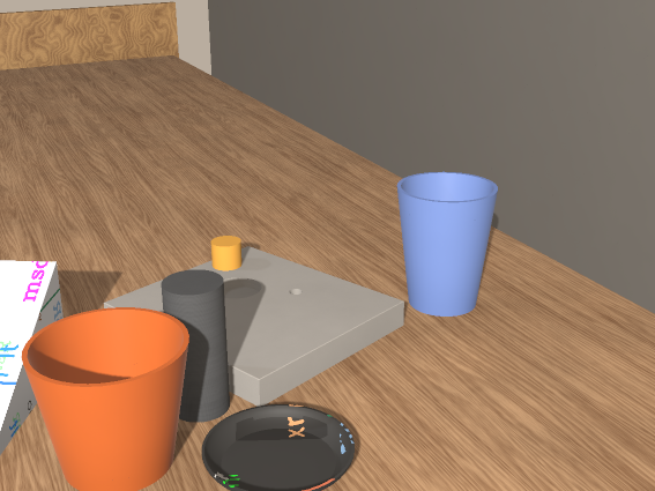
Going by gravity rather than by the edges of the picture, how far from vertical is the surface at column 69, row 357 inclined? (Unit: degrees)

around 11 deg

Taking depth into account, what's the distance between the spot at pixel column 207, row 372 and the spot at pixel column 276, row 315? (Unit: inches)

around 4.4 inches

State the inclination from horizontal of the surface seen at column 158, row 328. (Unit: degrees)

around 79 deg

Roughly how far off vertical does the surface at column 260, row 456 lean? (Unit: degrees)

around 90 deg

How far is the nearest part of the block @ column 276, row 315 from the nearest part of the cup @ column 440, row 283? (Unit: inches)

around 1.0 inches

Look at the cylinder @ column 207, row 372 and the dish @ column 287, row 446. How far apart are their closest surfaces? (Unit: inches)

around 0.8 inches

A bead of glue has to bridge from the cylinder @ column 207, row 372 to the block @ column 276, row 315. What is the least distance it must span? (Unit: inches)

around 0.2 inches

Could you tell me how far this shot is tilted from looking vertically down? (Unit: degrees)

around 68 deg

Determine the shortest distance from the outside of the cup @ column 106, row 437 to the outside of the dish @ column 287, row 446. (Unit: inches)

around 0.6 inches

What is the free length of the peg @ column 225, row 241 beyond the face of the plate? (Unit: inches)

around 0.8 inches

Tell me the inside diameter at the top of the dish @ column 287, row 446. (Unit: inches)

around 3.3 inches

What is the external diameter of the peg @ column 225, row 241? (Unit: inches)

around 1.0 inches

